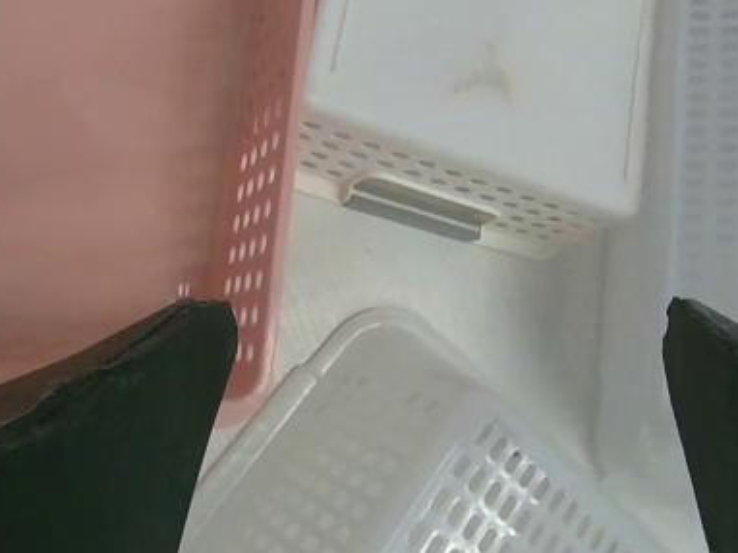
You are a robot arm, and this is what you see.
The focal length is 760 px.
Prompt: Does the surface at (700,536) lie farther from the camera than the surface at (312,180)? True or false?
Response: True.

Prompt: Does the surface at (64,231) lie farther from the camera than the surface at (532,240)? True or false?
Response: False.

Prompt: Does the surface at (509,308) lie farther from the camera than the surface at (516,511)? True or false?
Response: True.

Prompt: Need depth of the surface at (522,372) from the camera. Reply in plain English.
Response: As far as I can tell, the surface at (522,372) is 0.443 m from the camera.

